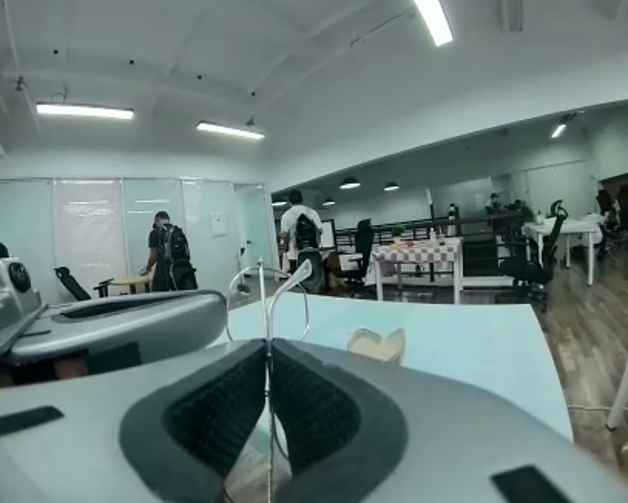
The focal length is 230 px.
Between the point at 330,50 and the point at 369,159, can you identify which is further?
the point at 369,159

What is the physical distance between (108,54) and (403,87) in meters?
4.16

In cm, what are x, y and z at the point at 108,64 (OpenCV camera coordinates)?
(-255.8, -241.9, 169.6)

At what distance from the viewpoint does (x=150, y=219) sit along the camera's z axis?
3.18 meters

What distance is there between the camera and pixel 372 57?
2.90m

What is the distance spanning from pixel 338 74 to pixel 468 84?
200.8cm

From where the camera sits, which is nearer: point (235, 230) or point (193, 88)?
point (193, 88)

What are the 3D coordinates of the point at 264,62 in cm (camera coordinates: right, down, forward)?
(-62.4, -276.6, 271.8)

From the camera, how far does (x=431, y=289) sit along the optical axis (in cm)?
329.2

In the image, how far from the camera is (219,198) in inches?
165.23

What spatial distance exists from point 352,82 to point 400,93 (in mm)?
885

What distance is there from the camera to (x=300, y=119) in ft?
13.96

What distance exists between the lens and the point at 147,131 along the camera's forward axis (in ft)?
10.05

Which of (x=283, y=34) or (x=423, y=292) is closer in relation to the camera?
(x=283, y=34)

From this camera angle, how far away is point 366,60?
2967 millimetres

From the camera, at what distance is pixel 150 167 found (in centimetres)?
315.8

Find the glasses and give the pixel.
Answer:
[267,315]

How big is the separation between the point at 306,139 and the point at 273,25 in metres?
2.33
